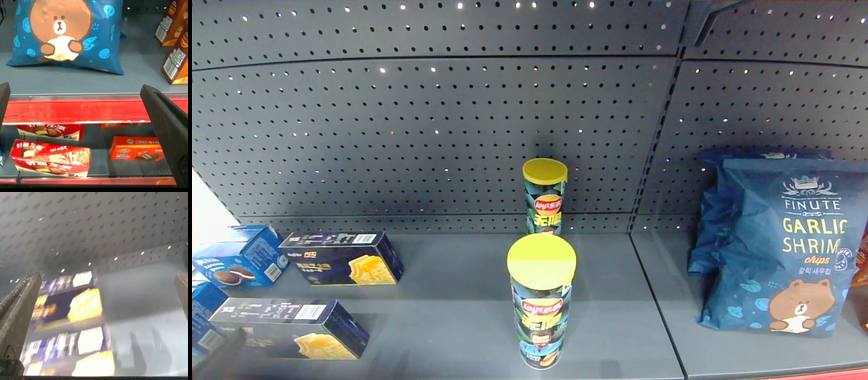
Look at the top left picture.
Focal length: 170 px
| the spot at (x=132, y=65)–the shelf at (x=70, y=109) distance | 14 centimetres. |
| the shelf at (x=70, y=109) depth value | 27 centimetres. |
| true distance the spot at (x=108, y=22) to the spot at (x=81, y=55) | 6 centimetres. |
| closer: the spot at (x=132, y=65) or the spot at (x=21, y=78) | The spot at (x=21, y=78). |
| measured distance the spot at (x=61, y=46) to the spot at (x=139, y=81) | 14 centimetres. |
